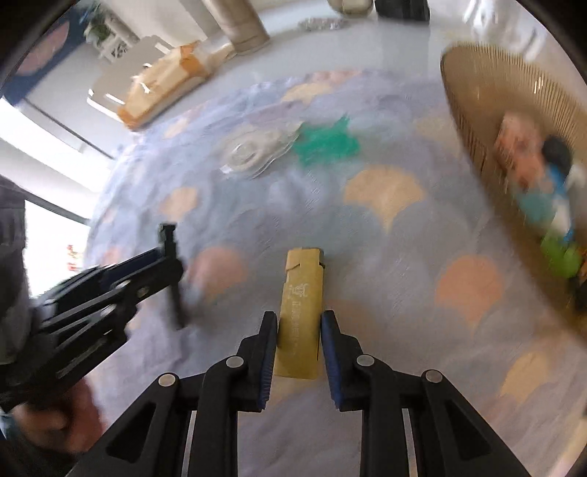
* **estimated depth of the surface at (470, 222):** 11.5 centimetres
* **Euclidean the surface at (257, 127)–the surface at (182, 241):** 12.9 centimetres
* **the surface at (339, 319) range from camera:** 13.0 centimetres
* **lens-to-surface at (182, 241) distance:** 18.6 centimetres
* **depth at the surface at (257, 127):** 19.1 centimetres
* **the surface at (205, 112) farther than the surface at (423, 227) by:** 10.7 centimetres
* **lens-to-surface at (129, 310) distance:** 9.6 centimetres
